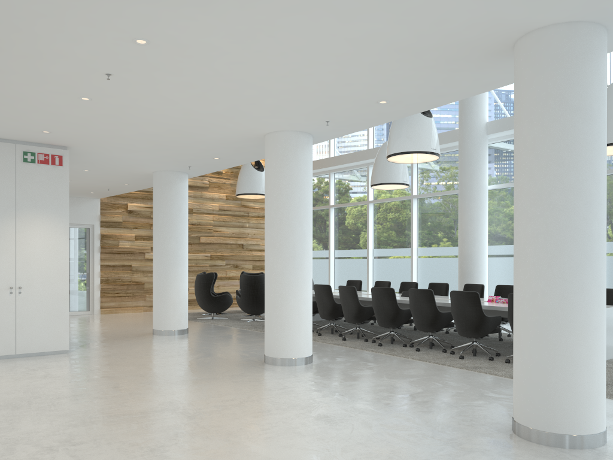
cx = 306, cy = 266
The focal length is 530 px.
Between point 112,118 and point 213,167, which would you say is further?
point 213,167

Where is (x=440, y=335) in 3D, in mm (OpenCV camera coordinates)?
(2531, 1292, 10044)

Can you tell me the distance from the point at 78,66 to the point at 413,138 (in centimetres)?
518

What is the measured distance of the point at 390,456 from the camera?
12.1ft

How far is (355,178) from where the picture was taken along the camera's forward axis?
1599cm

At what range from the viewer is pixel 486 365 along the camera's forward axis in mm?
7042

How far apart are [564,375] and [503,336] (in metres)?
6.19

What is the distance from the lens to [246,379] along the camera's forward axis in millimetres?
6179

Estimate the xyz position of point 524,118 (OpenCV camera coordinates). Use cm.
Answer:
(167, -113, 407)

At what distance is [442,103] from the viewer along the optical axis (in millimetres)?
5820

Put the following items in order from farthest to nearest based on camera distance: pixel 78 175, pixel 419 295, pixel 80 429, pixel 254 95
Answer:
1. pixel 78 175
2. pixel 419 295
3. pixel 254 95
4. pixel 80 429

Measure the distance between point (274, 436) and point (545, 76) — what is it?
3.39 m

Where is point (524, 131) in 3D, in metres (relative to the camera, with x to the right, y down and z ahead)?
(1.67, -1.04, 4.08)

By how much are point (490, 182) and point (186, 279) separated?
743 centimetres

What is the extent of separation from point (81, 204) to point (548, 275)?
12755mm

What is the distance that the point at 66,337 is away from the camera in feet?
26.1

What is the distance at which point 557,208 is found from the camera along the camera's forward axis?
12.7 ft

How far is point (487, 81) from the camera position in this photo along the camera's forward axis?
5.11 meters

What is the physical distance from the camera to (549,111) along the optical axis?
3910 mm

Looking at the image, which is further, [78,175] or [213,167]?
[78,175]

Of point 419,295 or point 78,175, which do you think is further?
point 78,175

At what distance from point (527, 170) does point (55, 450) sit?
4.04 m

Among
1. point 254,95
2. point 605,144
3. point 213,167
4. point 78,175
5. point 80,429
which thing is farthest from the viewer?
point 78,175
